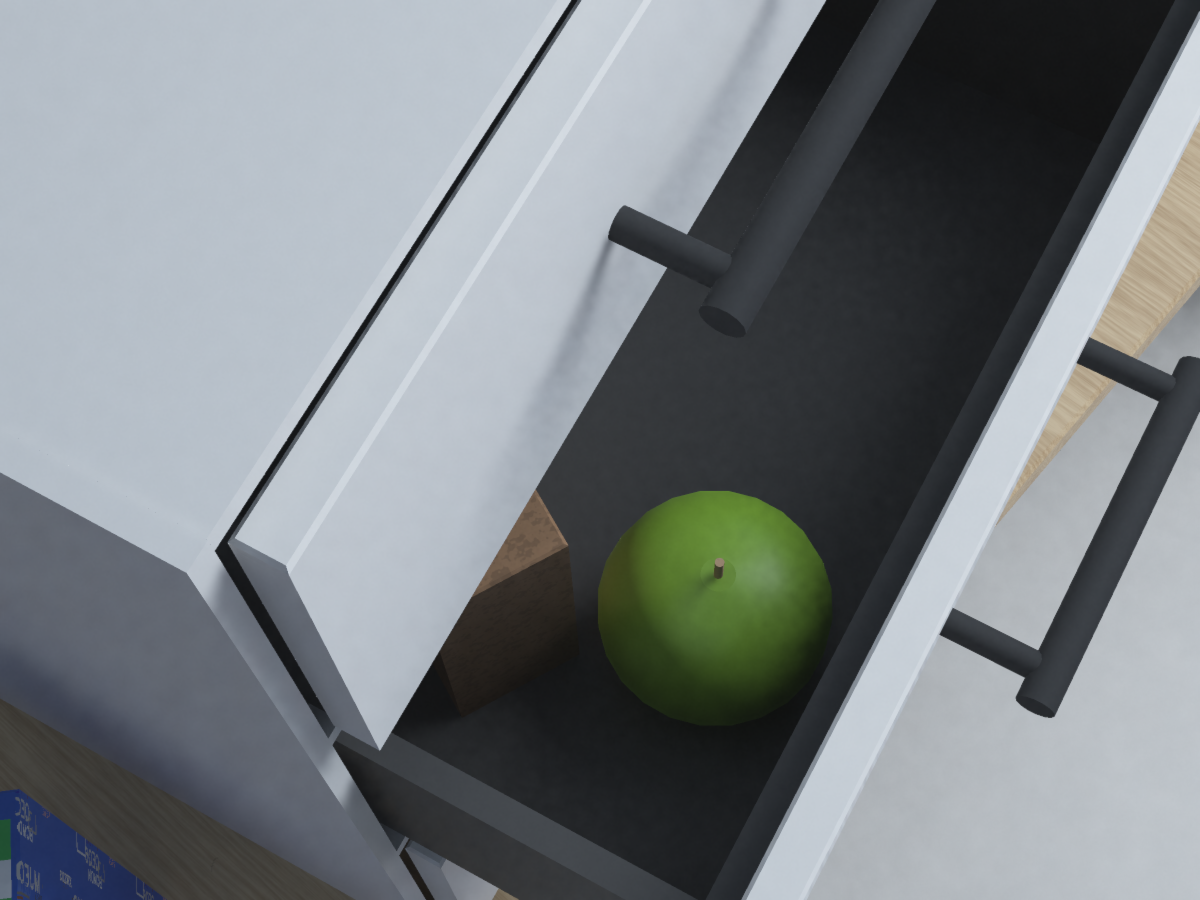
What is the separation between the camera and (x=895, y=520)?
0.608 meters

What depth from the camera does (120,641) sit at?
43.5 cm

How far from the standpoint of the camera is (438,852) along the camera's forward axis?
1.877 feet

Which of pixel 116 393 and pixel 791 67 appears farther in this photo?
pixel 791 67

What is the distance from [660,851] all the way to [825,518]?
0.112 metres

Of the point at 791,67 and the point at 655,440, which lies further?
the point at 791,67

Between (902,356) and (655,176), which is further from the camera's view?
(902,356)

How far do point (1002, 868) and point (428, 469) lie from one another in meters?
1.244

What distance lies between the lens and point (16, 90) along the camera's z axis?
357mm

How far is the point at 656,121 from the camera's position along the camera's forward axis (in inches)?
16.39

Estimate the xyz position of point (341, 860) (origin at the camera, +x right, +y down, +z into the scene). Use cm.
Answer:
(-7.8, 12.4, 61.3)

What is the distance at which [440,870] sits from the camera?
0.590 metres

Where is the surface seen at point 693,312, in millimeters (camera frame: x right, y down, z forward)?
(29, -43, 635)

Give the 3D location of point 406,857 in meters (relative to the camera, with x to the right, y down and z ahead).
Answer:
(-0.060, 0.126, 0.625)

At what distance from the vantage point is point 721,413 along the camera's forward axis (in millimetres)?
622

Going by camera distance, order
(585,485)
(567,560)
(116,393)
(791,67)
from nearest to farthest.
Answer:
(116,393)
(567,560)
(585,485)
(791,67)

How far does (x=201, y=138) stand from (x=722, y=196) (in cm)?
31.8

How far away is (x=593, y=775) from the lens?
1.908 feet

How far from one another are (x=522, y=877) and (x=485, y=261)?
22.6 centimetres

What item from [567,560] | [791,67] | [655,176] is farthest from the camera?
[791,67]

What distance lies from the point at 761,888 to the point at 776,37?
0.199m

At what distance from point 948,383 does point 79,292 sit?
1.128 feet

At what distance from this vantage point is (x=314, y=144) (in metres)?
0.352
